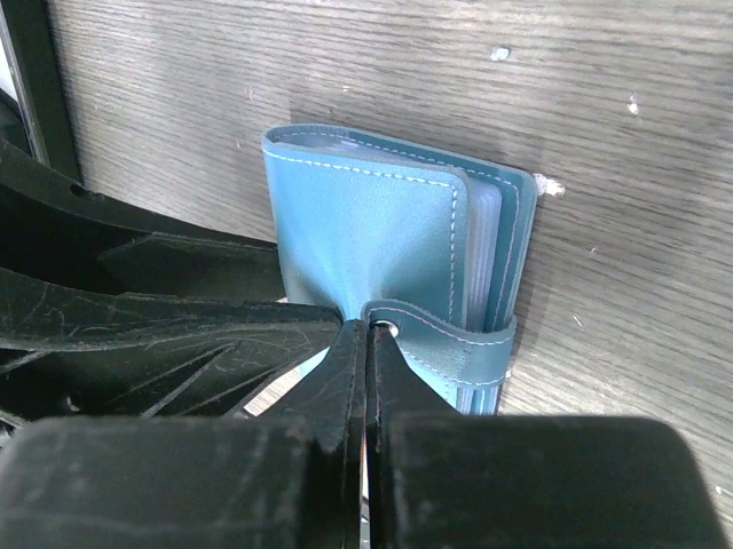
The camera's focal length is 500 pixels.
Which object has the greater depth, pixel (x=646, y=381) or pixel (x=331, y=144)? pixel (x=331, y=144)
Has pixel (x=42, y=50) got more than 0.16 m of space between it and the camera? Yes or no? yes
Which of these two is further from the camera: pixel (x=600, y=124), pixel (x=214, y=126)? pixel (x=214, y=126)
Taking depth into account, what's the distance between pixel (x=646, y=381) and pixel (x=520, y=41) in meters? 0.090 m
Could you work out the distance between pixel (x=331, y=144) and pixel (x=42, y=50) in meters? 0.178 m
How much distance separates the camera from pixel (x=520, y=41) in meters? 0.107 m
So how far away from us is pixel (x=472, y=77) in this picture in meters? 0.118 m
